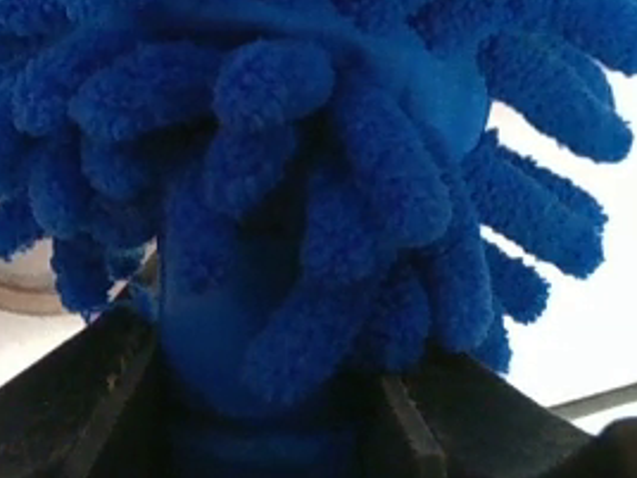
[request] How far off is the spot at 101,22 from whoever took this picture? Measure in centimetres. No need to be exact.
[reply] Relative to the camera, the spot at 101,22 sits at a depth of 10 centimeters.
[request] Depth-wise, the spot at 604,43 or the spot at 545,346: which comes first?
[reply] In the comparison between the spot at 604,43 and the spot at 545,346, the closer to the camera is the spot at 604,43.
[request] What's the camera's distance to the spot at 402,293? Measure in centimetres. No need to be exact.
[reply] Looking through the camera, the spot at 402,293 is about 11 centimeters away.
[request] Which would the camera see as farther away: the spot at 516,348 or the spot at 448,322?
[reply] Checking the spot at 516,348 against the spot at 448,322, the farther from the camera turns out to be the spot at 516,348.
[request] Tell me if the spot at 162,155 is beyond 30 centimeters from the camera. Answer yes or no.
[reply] No.
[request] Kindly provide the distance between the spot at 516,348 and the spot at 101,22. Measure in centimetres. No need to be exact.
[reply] Taking depth into account, the spot at 516,348 and the spot at 101,22 are 19 centimeters apart.
